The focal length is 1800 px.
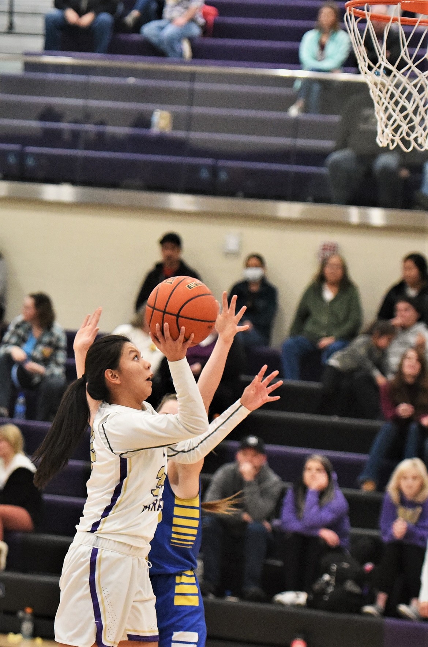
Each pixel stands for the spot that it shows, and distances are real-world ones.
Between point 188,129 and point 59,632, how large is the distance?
1169cm

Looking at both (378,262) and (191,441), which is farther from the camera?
(378,262)

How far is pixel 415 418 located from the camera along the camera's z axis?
13.9 m

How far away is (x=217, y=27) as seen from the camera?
21.5m

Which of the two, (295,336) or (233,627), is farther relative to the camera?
(295,336)

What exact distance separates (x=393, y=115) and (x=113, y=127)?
29.1 ft

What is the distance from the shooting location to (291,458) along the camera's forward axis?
48.5 ft

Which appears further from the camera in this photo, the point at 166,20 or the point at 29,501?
the point at 166,20

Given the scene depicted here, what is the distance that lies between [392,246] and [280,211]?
45.3 inches

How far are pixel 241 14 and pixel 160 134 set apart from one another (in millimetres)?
4966

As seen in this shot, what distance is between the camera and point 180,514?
23.0 feet

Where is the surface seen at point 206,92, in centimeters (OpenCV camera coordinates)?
(-7, -225, 1753)

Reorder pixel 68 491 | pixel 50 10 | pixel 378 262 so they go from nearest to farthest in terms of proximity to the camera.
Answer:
pixel 68 491, pixel 378 262, pixel 50 10

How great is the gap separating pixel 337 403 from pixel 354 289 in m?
1.40

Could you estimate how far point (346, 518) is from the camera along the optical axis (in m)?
12.5

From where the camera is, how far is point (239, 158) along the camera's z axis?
1745 cm

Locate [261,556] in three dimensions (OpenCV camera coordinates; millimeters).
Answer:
(327, 1616, 12492)

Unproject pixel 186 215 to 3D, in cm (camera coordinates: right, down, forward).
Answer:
(-27, -108, 1809)

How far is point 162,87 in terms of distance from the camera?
696 inches

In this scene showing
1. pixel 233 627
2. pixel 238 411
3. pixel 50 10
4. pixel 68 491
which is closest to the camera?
pixel 238 411

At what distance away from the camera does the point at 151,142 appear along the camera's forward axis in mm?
17625

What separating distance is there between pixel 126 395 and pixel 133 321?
8496 mm

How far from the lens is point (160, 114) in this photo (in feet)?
57.8
